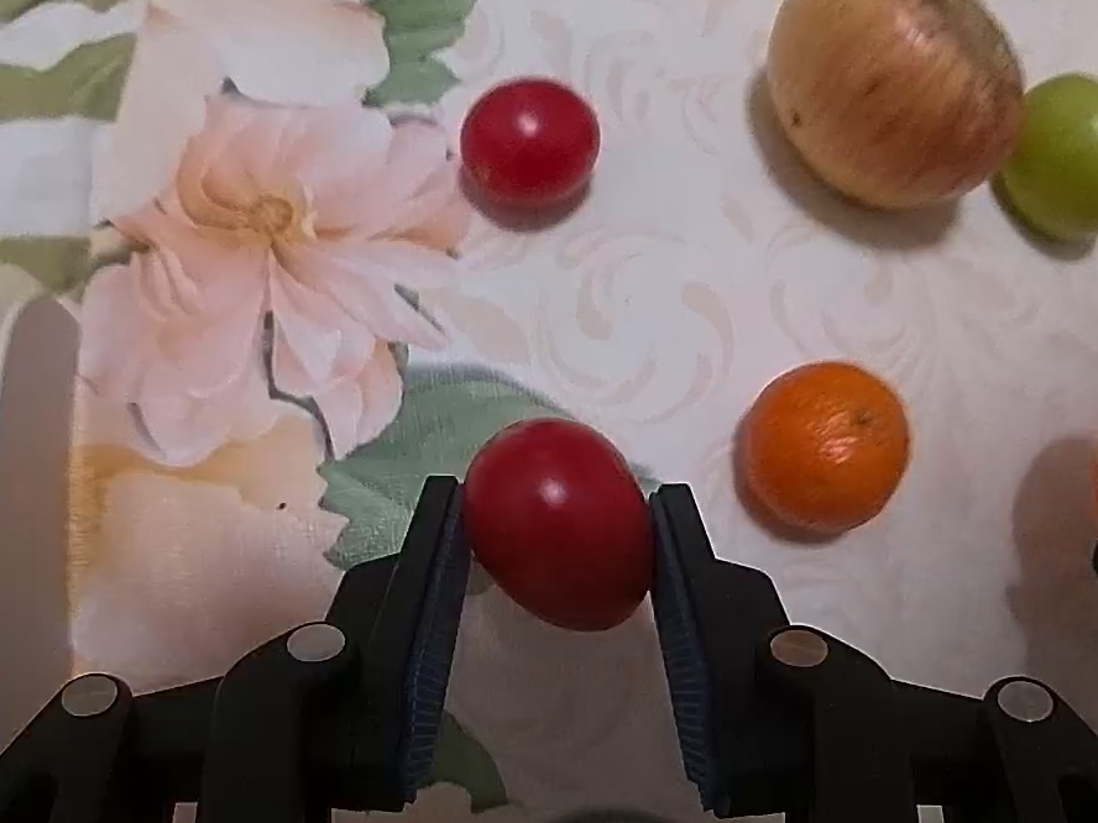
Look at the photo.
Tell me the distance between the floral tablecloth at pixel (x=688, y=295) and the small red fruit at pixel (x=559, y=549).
Approximately 9.4 cm.
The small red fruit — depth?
It's about 10.0 cm away.
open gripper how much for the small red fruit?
Something like 3.4 cm.
